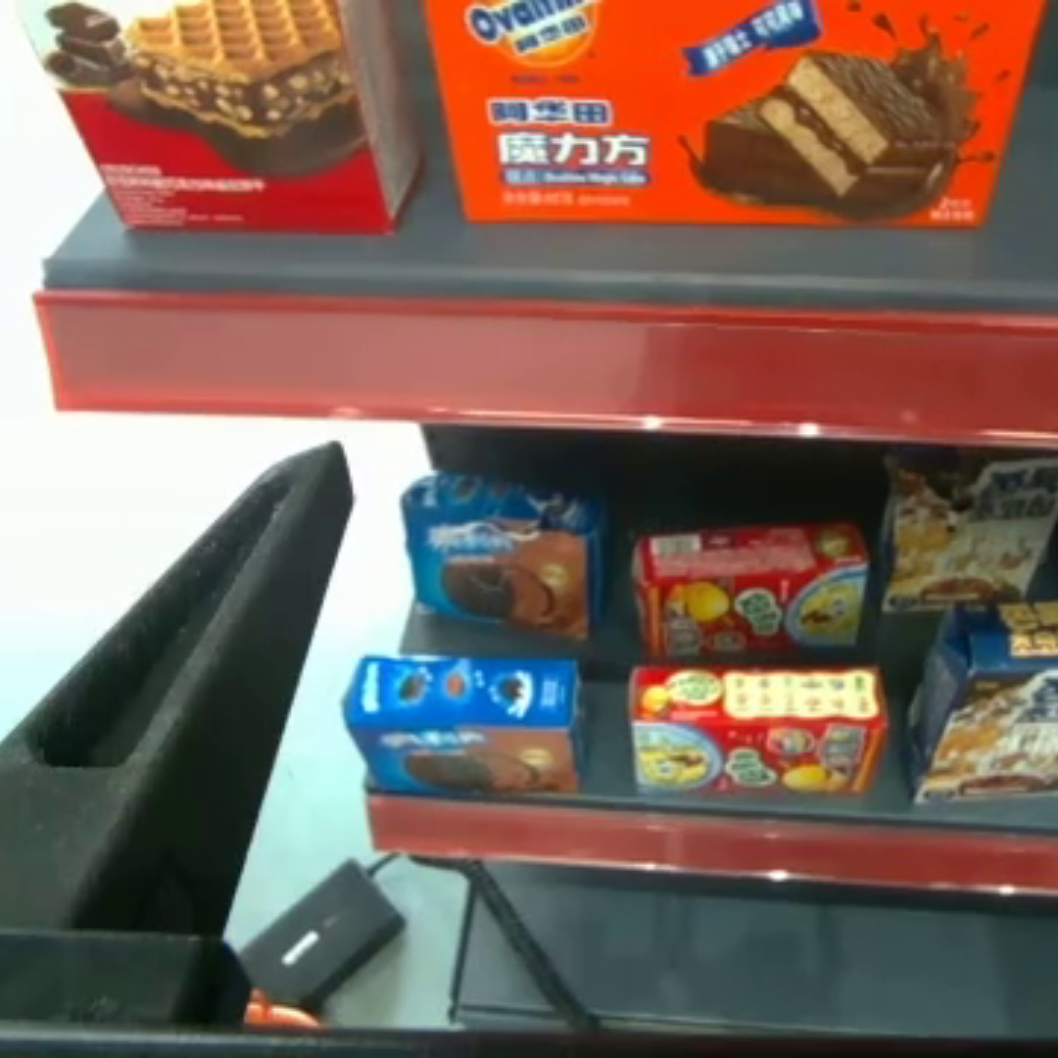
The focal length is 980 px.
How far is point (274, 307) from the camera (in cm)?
30.1
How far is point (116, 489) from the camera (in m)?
1.428
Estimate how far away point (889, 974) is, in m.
0.842
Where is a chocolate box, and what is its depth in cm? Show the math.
Position in the image: (230, 98)
Edge pixels: (72, 116), (407, 116)
Apparent size = 407 - 72 = 335 px
True size ≈ 10.0 cm
Depth = focal length · true size / apparent size = 980 · 10.0 / 335 = 29.3 cm
